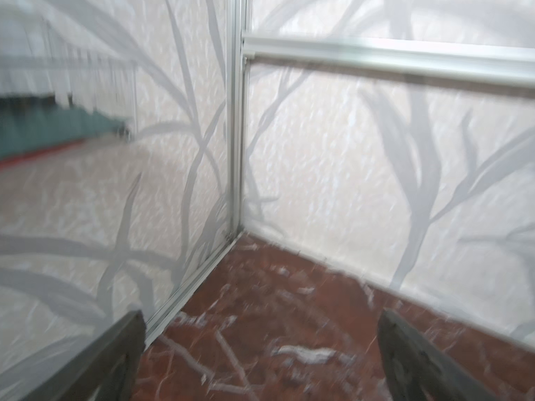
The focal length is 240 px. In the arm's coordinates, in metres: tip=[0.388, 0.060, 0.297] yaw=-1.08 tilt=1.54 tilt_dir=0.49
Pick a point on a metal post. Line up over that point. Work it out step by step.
Metal post: pixel (236, 127)
Going straight down, the gripper lands: below the picture
Error right in the picture ≈ -0.046 m
Error up in the picture ≈ 0.441 m
Picture right, in the arm's axes = (cos(yaw), sin(yaw)) = (cos(-1.08), sin(-1.08)) = (0.471, -0.882)
Picture up, in the arm's axes = (-sin(yaw), cos(yaw)) = (0.882, 0.471)
Move = error right × picture right + error up × picture up = -0.046 × (0.471, -0.882) + 0.441 × (0.882, 0.471) = (0.367, 0.248) m
Target = tip + move = (0.388, 0.060) + (0.367, 0.248) = (0.755, 0.308) m
Length of the move = √(0.367² + 0.248²) = 0.443 m
Lined up already (within 0.02 m)? 0.443 ≥ 0.02, so no
